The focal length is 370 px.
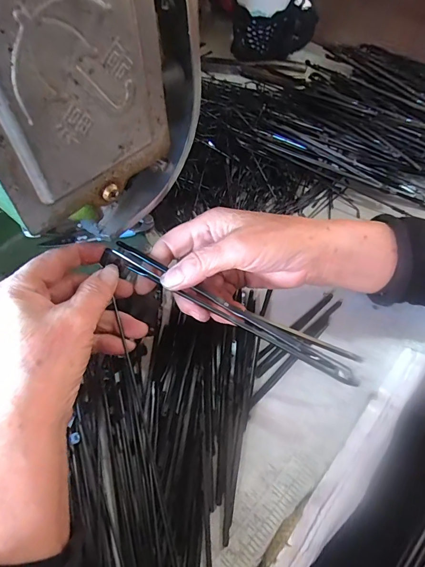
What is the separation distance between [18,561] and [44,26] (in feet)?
0.68

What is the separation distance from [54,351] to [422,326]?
0.931 ft

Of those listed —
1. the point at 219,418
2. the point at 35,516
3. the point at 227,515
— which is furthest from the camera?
the point at 219,418

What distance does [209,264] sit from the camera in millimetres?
242

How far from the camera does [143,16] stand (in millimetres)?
151

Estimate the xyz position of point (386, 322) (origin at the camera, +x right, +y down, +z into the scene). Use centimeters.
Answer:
(14.7, 3.3, 31.4)

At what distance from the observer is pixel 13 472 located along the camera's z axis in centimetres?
16.2

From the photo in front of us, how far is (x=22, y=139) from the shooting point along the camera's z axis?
141 millimetres

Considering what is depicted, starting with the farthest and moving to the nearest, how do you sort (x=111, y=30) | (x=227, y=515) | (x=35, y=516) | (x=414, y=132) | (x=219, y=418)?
(x=414, y=132)
(x=219, y=418)
(x=227, y=515)
(x=35, y=516)
(x=111, y=30)

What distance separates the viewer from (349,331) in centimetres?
31.0

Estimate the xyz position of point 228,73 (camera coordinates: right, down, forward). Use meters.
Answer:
(0.023, -0.292, 0.515)

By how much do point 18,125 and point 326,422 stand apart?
10.18 inches

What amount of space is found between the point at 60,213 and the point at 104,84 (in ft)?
0.20

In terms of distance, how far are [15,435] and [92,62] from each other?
160 millimetres

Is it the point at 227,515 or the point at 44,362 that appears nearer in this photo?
the point at 44,362

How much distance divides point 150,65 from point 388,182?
0.30 m

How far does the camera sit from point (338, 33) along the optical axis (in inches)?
21.72

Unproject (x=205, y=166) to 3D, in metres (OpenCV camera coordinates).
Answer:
(-0.007, -0.122, 0.385)

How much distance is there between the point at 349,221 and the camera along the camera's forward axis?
0.27m

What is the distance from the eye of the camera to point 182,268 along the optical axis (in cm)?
24.8

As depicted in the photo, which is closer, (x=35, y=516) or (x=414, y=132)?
(x=35, y=516)

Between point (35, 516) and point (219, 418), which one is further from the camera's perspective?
point (219, 418)

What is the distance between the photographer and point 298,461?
0.26 metres
